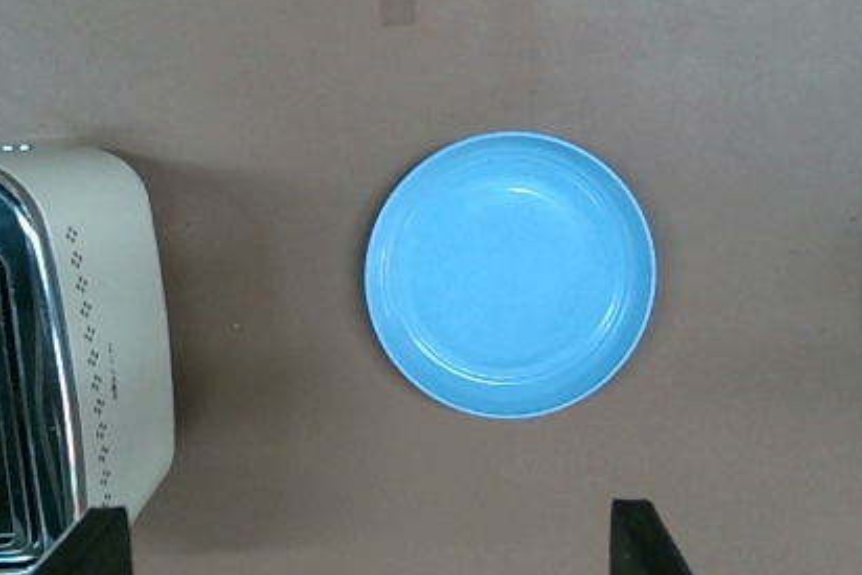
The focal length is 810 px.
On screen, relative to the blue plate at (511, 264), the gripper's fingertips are lower.
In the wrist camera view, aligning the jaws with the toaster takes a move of 19.0 centimeters left and 2.2 centimeters up.
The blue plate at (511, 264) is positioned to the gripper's right.
